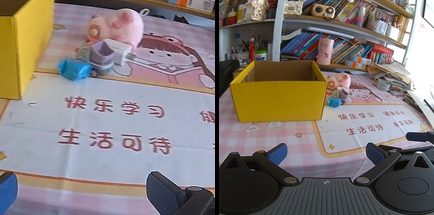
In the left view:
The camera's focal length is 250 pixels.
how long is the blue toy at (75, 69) Approximately 50 mm.
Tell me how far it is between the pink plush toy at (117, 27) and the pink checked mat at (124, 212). approx 327 mm
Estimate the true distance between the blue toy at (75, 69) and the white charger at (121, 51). Roughly 97 mm.
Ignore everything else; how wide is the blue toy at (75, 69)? Close to 31 mm.
